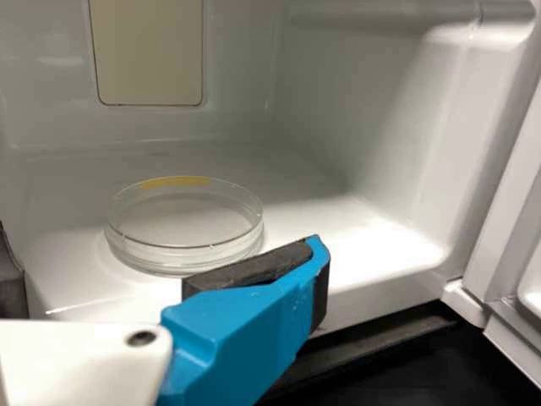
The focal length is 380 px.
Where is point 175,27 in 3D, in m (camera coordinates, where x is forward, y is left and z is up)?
(0.391, 0.095, 0.176)

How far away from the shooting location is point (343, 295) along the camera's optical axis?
224mm

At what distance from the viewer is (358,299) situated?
0.762 ft

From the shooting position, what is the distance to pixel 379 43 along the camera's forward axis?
293mm

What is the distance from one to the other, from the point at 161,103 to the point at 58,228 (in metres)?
0.21

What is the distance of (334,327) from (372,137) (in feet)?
0.52

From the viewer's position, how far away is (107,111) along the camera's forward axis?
40.2cm

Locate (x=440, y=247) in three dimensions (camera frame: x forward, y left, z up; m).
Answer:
(0.255, -0.115, -0.032)

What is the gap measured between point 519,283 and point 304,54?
29.0cm

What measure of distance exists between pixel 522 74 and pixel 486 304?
0.14m

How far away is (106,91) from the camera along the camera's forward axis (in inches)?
15.46

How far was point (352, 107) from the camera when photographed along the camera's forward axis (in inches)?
13.07

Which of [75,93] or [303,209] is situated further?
[75,93]

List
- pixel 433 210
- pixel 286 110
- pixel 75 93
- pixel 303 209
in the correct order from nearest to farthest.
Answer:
1. pixel 433 210
2. pixel 303 209
3. pixel 75 93
4. pixel 286 110

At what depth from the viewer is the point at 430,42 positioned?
245 mm

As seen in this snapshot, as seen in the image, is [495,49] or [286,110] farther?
[286,110]

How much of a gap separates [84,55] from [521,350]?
42.1 cm

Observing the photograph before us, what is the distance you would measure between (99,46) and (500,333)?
406mm

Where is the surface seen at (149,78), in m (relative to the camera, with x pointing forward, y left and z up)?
(0.403, 0.125, 0.128)

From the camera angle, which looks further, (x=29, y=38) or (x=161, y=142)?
(x=161, y=142)

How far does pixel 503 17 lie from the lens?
0.656ft

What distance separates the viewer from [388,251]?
0.26 meters

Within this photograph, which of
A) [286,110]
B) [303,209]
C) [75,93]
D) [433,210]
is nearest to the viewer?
[433,210]
